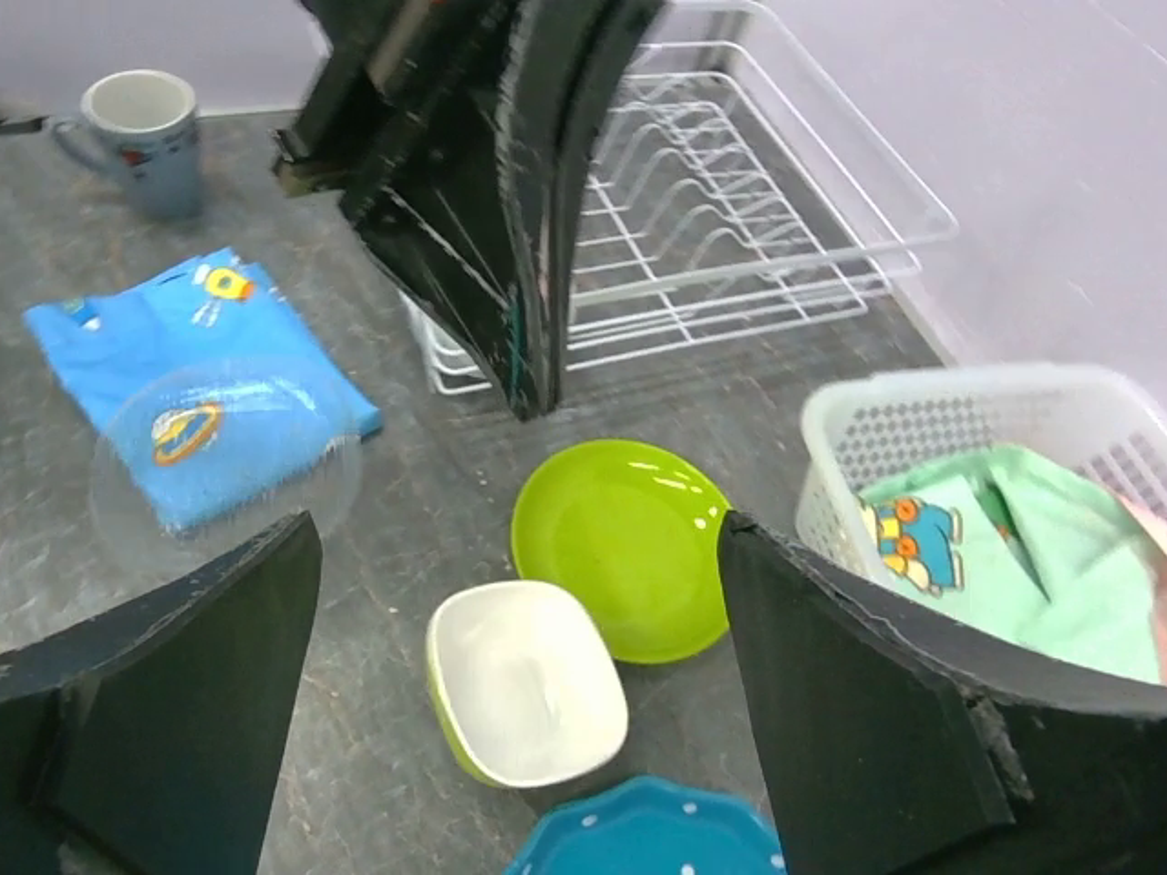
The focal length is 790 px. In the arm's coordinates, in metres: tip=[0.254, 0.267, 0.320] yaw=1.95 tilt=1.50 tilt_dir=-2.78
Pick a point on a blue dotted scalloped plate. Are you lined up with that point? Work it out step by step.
Blue dotted scalloped plate: at (657, 828)
Spot straight below the gripper: (414, 816)
Gap right in the image ≈ 0.124 m
Gap up in the image ≈ -0.004 m
Image right, in the arm's axes = (cos(yaw), sin(yaw)) = (cos(1.95), sin(1.95)) = (-0.370, 0.929)
Image up, in the arm's axes = (-sin(yaw), cos(yaw)) = (-0.929, -0.370)
Move = gap right * image right + gap up * image up = 0.124 * (-0.370, 0.929) + (-0.004) * (-0.929, -0.370) = (-0.042, 0.117) m
New position = tip + move = (0.254, 0.267) + (-0.042, 0.117) = (0.212, 0.384) m
Length of the move = sqrt((-0.042)^2 + 0.117^2) = 0.124 m
Lined up (within 0.02 m)? 0.124 >= 0.02, so no
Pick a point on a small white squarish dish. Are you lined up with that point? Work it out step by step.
Small white squarish dish: at (522, 669)
Spot straight below the gripper: (414, 816)
Gap right in the image ≈ 0.053 m
Gap up in the image ≈ 0.073 m
Image right, in the arm's axes = (cos(yaw), sin(yaw)) = (cos(1.95), sin(1.95)) = (-0.370, 0.929)
Image up, in the arm's axes = (-sin(yaw), cos(yaw)) = (-0.929, -0.370)
Move = gap right * image right + gap up * image up = 0.053 * (-0.370, 0.929) + 0.073 * (-0.929, -0.370) = (-0.087, 0.022) m
New position = tip + move = (0.254, 0.267) + (-0.087, 0.022) = (0.167, 0.289) m
Length of the move = sqrt((-0.087)^2 + 0.022^2) = 0.090 m
Lined up (within 0.02 m)? 0.090 >= 0.02, so no
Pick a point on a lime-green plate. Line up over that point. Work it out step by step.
Lime-green plate: at (619, 509)
Spot straight below the gripper: (414, 816)
Gap right in the image ≈ 0.117 m
Gap up in the image ≈ 0.185 m
Image right, in the arm's axes = (cos(yaw), sin(yaw)) = (cos(1.95), sin(1.95)) = (-0.370, 0.929)
Image up, in the arm's axes = (-sin(yaw), cos(yaw)) = (-0.929, -0.370)
Move = gap right * image right + gap up * image up = 0.117 * (-0.370, 0.929) + 0.185 * (-0.929, -0.370) = (-0.215, 0.040) m
New position = tip + move = (0.254, 0.267) + (-0.215, 0.040) = (0.039, 0.307) m
Length of the move = sqrt((-0.215)^2 + 0.040^2) = 0.219 m
Lined up to begin with (within 0.02 m)? 0.219 >= 0.02, so no
